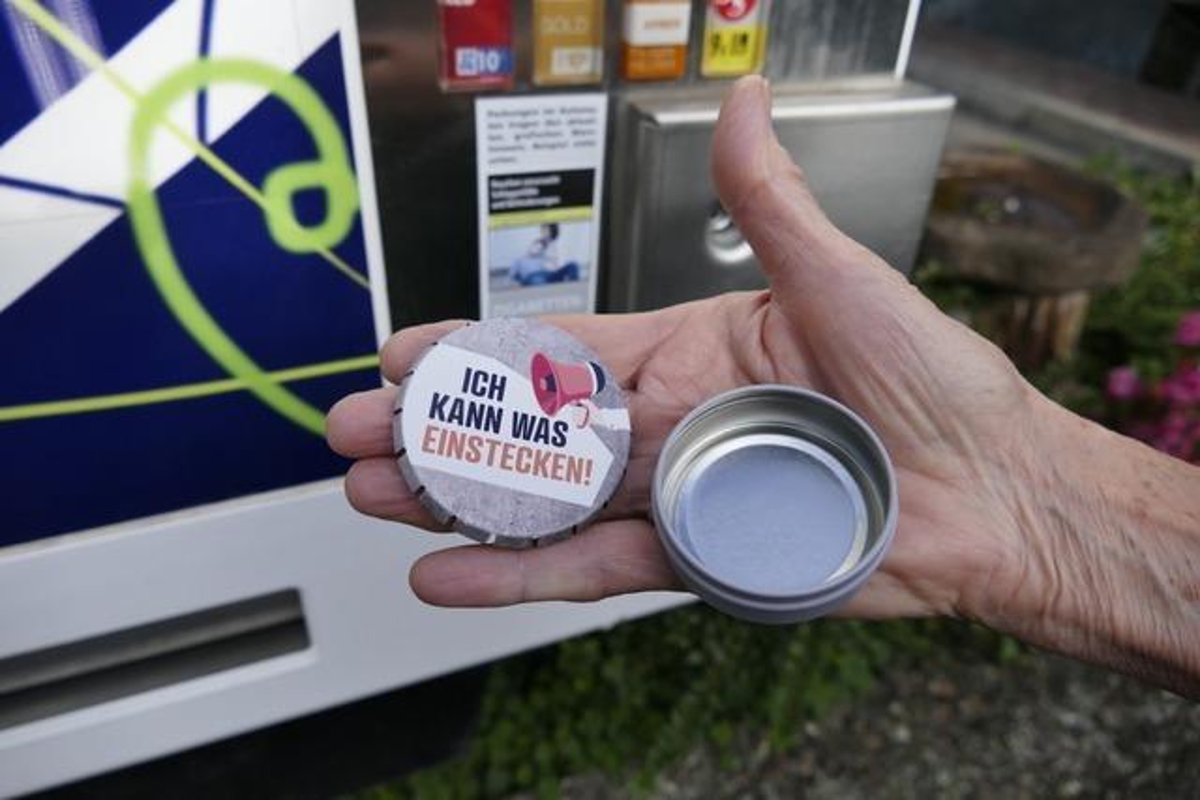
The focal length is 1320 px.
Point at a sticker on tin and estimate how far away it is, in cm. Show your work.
Position in the image: (512, 431)
Endpoints: (400, 394), (623, 469)
Span in pixels = √((623 - 400)² + (469 - 394)²) = 235 px
Actual span ≈ 5.7 cm
Depth = focal length · actual span / span in pixels = 1320 · 5.7 / 235 = 32.0 cm
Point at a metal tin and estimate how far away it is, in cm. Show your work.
Position in the image: (775, 503)
Endpoints: (657, 467), (891, 538)
Span in pixels = √((891 - 657)² + (538 - 467)²) = 245 px
Actual span ≈ 6.1 cm
Depth = focal length · actual span / span in pixels = 1320 · 6.1 / 245 = 32.9 cm
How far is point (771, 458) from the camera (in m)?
0.341
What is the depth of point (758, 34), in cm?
34.7
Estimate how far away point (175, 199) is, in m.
0.309
